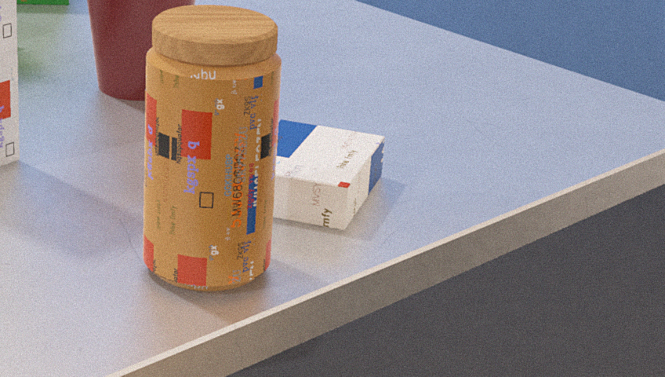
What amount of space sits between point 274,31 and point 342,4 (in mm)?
586

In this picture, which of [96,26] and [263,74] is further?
[96,26]

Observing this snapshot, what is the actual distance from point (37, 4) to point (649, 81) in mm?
2375

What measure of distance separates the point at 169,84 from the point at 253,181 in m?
0.069

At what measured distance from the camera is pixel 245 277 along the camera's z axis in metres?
0.760

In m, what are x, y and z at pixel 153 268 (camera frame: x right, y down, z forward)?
(-0.098, 0.043, 0.763)

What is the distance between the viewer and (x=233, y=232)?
74.5 centimetres

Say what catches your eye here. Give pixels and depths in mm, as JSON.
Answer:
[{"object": "jar", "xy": [210, 145], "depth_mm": 721}]

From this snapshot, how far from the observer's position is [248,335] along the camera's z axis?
2.421 feet

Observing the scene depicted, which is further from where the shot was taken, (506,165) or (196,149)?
(506,165)

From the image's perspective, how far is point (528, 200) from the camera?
907 millimetres

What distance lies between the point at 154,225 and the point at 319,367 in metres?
1.782

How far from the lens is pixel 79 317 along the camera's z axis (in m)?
0.724

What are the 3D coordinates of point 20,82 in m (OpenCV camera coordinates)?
(-0.233, -0.079, 1.047)

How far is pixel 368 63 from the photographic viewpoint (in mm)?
1147

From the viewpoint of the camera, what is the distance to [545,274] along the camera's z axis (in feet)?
9.583

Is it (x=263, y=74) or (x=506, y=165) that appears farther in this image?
(x=506, y=165)

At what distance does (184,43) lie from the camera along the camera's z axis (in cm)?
70.6
